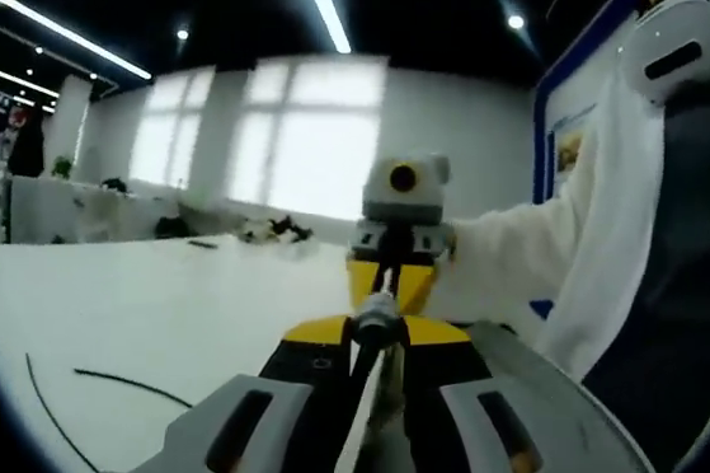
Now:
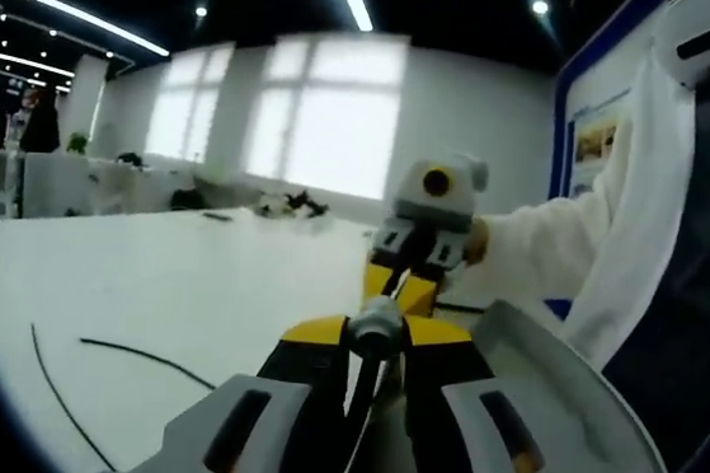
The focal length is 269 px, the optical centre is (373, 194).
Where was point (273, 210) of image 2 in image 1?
[257, 236]
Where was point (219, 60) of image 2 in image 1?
[200, 84]
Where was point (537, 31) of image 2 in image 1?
[515, 44]
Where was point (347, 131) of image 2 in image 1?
[328, 154]
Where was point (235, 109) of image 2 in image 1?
[217, 134]
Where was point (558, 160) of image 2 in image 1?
[539, 172]
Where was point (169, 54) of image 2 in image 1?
[151, 77]
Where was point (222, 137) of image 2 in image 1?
[205, 163]
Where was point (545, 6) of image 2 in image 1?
[521, 21]
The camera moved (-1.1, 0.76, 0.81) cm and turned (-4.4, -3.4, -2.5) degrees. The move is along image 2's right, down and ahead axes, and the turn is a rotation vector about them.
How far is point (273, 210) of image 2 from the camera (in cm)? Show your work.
In image 1: (257, 236)
Lens distortion: too large to triangulate
Depth ≈ 162.4 cm
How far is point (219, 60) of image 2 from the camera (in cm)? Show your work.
In image 1: (200, 84)
Lens distortion: too large to triangulate
Depth ≈ 286.6 cm
